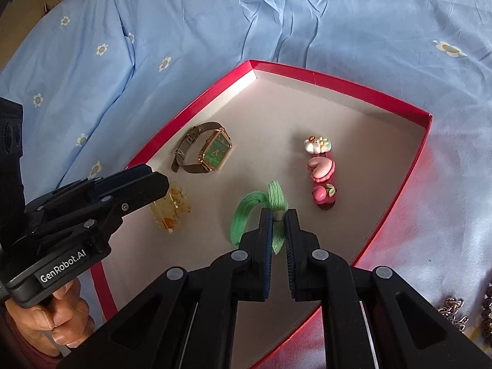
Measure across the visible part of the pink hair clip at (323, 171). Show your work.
True span ≈ 1.6 cm
Edges: (310, 174), (334, 170)
Span in the image = √((334 - 310)² + (174 - 170)²) = 24 px
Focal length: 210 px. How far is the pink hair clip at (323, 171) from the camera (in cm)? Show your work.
Distance = focal length · true span / span in the image = 210 · 1.6 / 24 = 14.0 cm
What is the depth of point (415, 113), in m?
0.129
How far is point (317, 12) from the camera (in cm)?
28.2
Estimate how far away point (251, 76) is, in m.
0.243
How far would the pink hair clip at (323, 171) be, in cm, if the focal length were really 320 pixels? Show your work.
Distance = focal length · true span / span in the image = 320 · 1.6 / 24 = 21.3 cm
